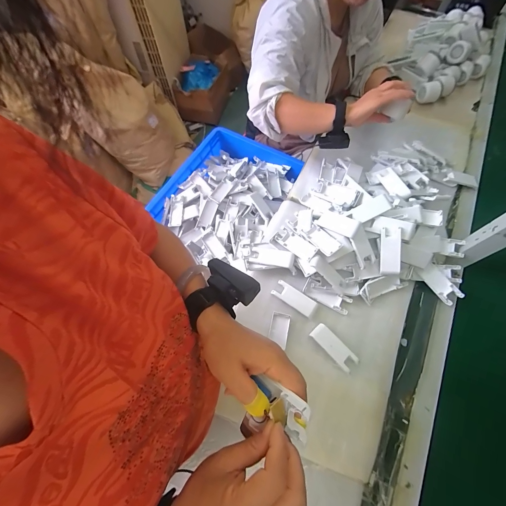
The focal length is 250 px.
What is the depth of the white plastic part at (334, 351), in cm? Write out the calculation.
Opposite edges: (311, 331), (350, 370)
Real span ≈ 11.4 cm
Span in the image = √((350 − 311)² + (370 − 331)²) = 55 px
Depth = focal length × real span ÷ span in the image = 250 × 11.4 ÷ 55 = 51.8 cm
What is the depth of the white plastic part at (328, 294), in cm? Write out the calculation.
Opposite edges: (304, 285), (347, 312)
Real span ≈ 11.5 cm
Span in the image = √((347 − 304)² + (312 − 285)²) = 51 px
Depth = focal length × real span ÷ span in the image = 250 × 11.5 ÷ 51 = 56.4 cm
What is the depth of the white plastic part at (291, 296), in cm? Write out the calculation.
Opposite edges: (277, 283), (316, 309)
Real span ≈ 10.2 cm
Span in the image = √((316 − 277)² + (309 − 283)²) = 47 px
Depth = focal length × real span ÷ span in the image = 250 × 10.2 ÷ 47 = 54.3 cm
